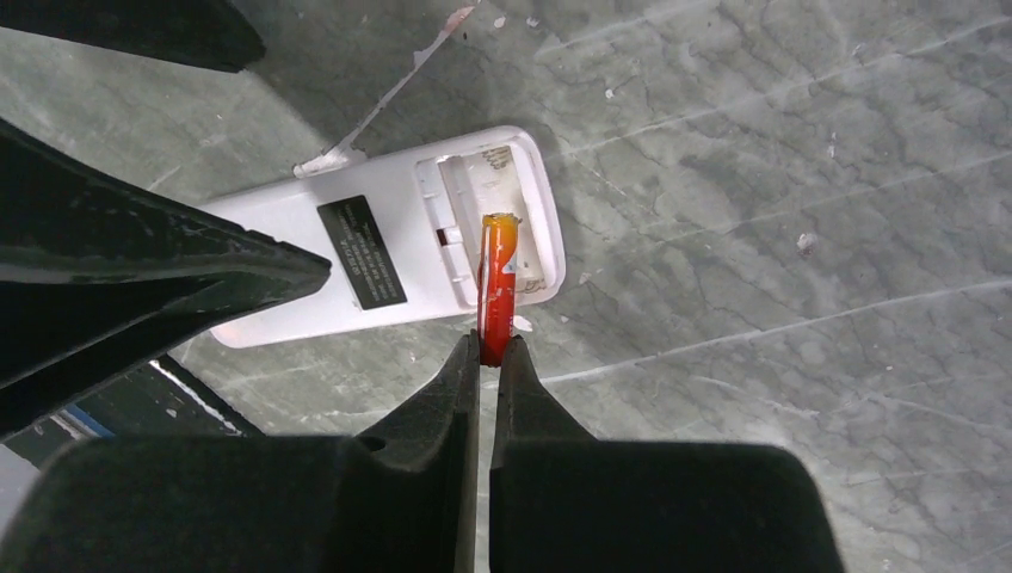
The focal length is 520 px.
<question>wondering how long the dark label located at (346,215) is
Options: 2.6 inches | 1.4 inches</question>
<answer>1.4 inches</answer>
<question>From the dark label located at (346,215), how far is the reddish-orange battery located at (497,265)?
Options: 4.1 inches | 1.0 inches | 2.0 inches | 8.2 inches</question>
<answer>2.0 inches</answer>
